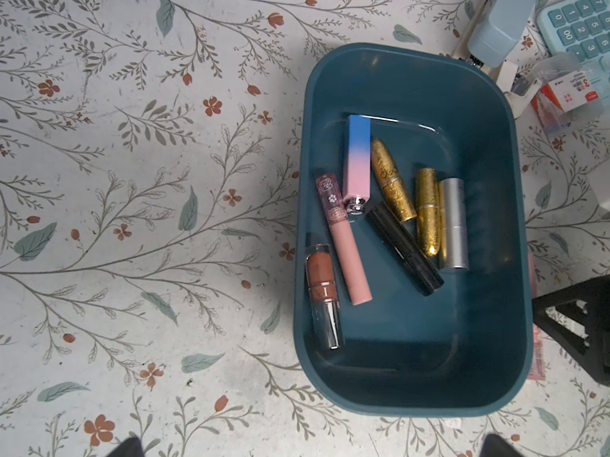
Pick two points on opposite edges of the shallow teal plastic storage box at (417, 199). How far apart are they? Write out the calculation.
Actual size: about 24.5 cm
Edges: (410, 415), (422, 53)
Apparent size = sqrt((422 - 410)^2 + (415 - 53)^2) = 362 px
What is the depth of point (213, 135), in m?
0.29
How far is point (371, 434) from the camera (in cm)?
26.3
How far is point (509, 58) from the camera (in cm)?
35.7
